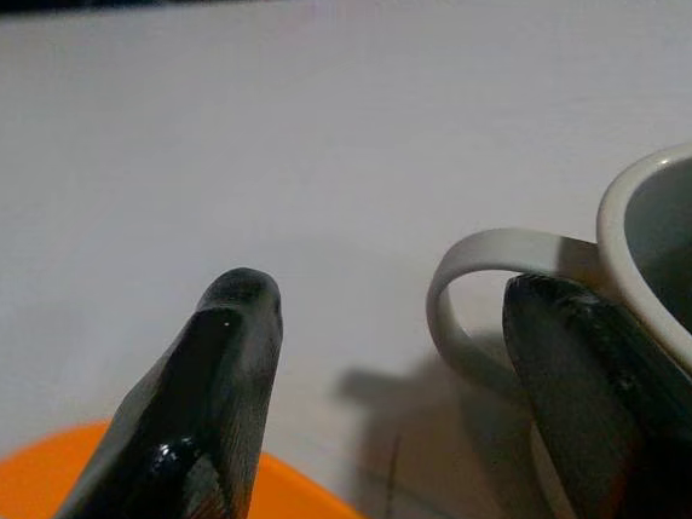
> Of the spot at <627, 79> and the spot at <518, 33>, which one is farther from the camera? Reply in plain English.
Comparing the spot at <518, 33> with the spot at <627, 79>, the object at greater depth is the spot at <518, 33>.
> how far away is the spot at <646, 105> from the camera in this shot
A rough figure will do. Reply in plain English.
The camera sees the spot at <646, 105> at a depth of 10 inches.
> Would you say the spot at <1, 442> or the spot at <477, 255> is farther from the camera? Reply in plain English.
Looking at the spot at <1, 442> and the spot at <477, 255>, the one further back is the spot at <1, 442>.
> How far is the spot at <388, 345> from where the picture was taken? A rough figure will do. Reply in plain English.
As far as I can tell, the spot at <388, 345> is 7 inches from the camera.
> I need the actual distance from the spot at <477, 255> to the spot at <1, 442>, not the on-screen one. A rough figure will do. Reply in plain English.
The direct distance between the spot at <477, 255> and the spot at <1, 442> works out to 6 inches.
